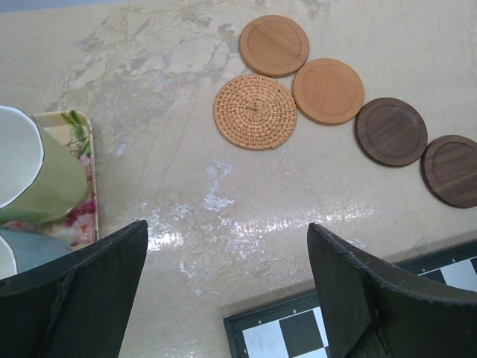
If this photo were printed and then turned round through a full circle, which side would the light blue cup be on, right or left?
left
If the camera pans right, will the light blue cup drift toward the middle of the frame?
no
